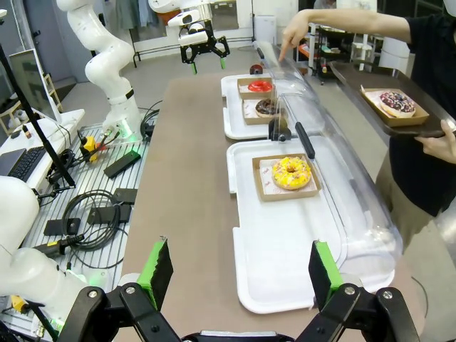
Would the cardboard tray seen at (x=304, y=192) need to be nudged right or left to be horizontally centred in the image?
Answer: Left
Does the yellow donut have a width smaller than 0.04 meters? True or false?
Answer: False
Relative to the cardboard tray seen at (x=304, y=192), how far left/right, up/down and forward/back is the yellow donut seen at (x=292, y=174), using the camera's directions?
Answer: 0.023 meters to the left, 0.041 meters up, 0.024 meters forward
